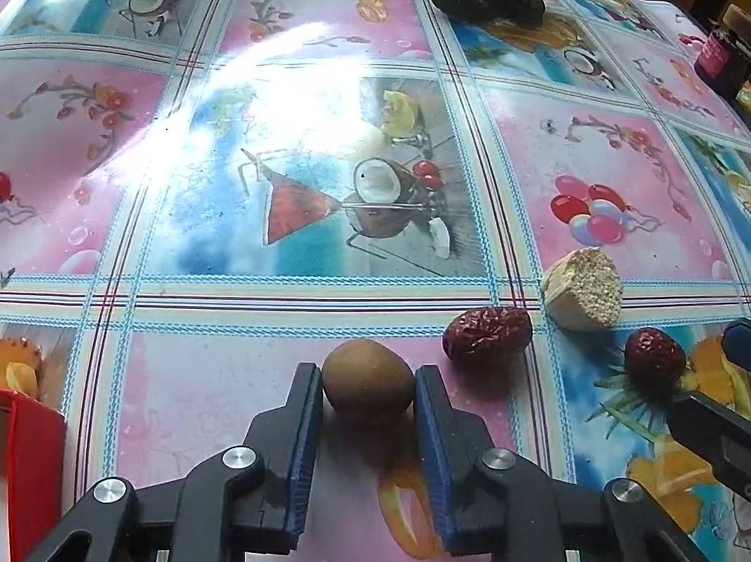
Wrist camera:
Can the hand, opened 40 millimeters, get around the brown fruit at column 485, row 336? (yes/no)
yes

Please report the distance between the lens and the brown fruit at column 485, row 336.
127 millimeters

